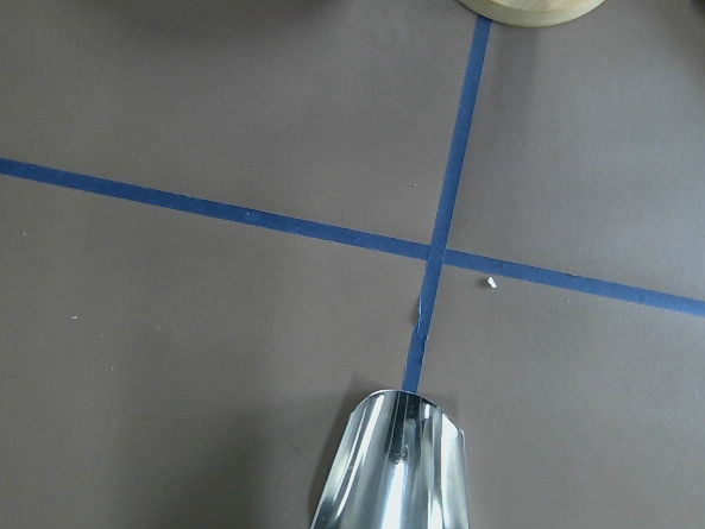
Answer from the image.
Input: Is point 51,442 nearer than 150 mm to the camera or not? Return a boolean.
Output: False
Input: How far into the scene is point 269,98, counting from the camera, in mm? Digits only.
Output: 348
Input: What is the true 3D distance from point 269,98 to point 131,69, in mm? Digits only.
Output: 88
